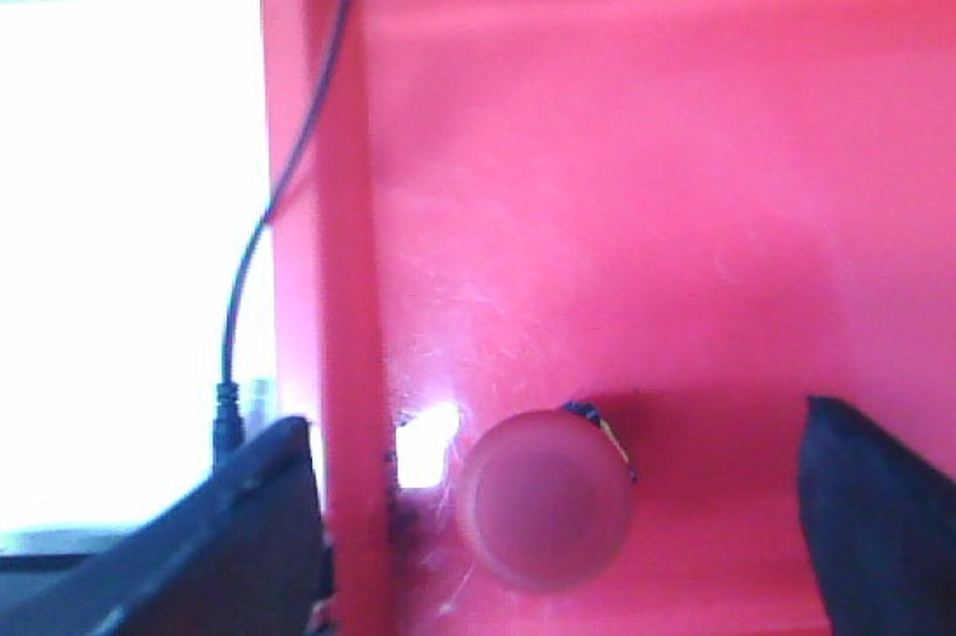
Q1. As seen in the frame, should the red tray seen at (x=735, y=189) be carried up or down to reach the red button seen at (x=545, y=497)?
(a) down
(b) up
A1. (a) down

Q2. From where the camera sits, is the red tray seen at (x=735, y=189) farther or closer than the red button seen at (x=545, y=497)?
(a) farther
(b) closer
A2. (a) farther

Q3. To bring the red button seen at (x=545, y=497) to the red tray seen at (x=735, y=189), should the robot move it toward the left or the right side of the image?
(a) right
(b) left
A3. (a) right

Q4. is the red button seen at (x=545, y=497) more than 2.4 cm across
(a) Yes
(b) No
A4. (a) Yes

